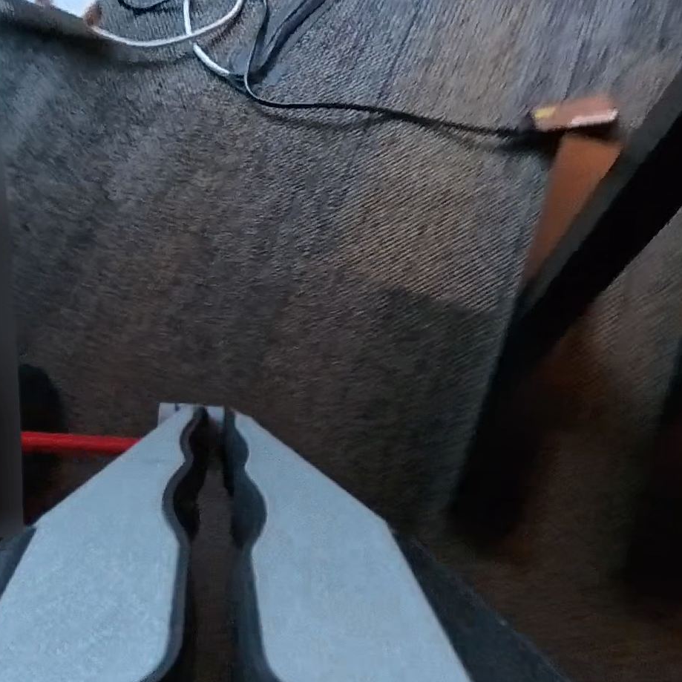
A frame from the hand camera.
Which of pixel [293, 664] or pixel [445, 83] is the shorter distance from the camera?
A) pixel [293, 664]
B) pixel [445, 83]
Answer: A)
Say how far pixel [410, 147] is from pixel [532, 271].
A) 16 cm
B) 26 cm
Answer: B)
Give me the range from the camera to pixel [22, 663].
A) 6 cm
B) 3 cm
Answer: A)
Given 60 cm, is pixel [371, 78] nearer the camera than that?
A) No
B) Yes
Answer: A)
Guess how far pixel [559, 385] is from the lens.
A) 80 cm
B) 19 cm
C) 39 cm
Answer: A)
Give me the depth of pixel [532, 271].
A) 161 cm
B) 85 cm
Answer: B)
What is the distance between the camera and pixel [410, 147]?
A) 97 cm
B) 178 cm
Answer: A)
